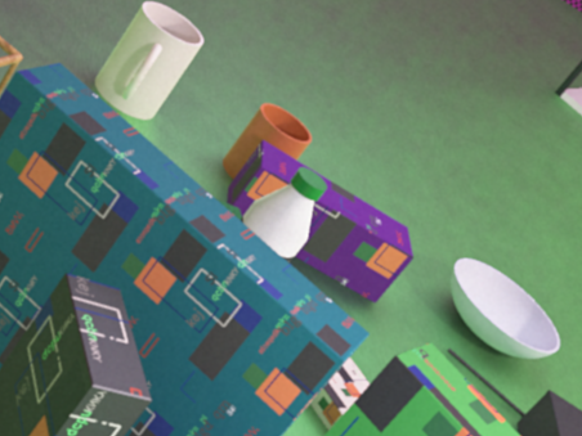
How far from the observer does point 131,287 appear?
748 millimetres

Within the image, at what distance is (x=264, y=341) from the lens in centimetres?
72.2

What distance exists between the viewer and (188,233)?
2.376 ft

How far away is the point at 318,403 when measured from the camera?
1.056 m

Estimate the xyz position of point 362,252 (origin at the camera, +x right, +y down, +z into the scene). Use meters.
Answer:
(0.078, 0.038, 1.275)

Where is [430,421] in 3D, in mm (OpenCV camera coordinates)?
(101, 148, 851)

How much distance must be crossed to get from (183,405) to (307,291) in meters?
0.110

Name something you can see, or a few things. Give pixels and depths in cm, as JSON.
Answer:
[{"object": "box", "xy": [335, 227], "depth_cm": 126.0}]

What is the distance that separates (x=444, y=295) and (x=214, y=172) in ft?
1.105

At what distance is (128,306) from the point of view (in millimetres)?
752

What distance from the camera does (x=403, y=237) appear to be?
1.307 metres

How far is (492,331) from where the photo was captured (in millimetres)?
1356

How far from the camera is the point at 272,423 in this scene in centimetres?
73.4
